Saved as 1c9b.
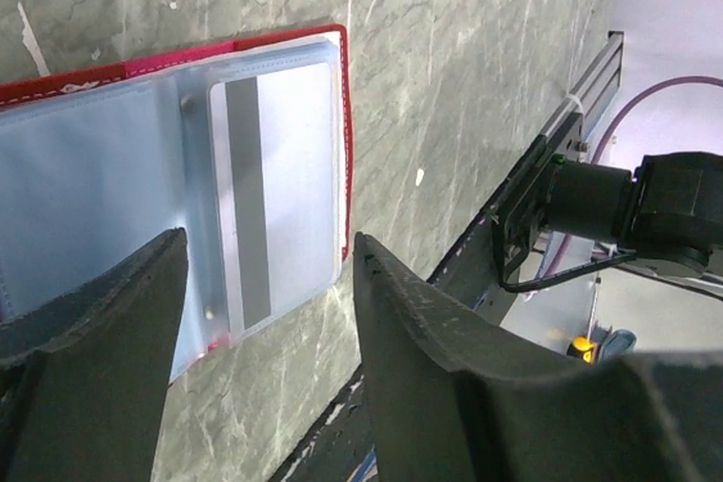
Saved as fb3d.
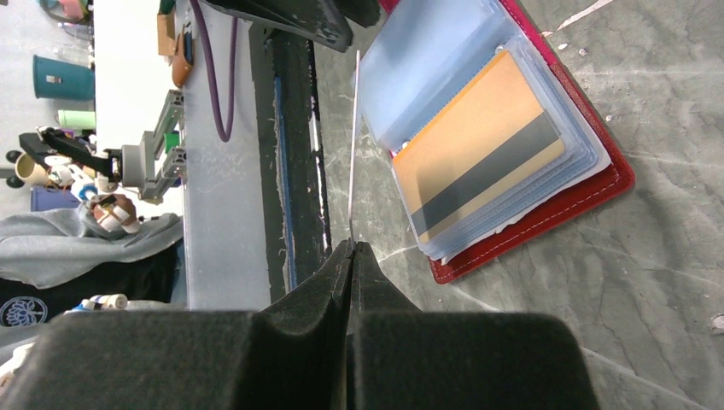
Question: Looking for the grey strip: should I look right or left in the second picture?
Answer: Right.

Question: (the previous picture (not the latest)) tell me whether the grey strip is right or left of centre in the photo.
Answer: Left.

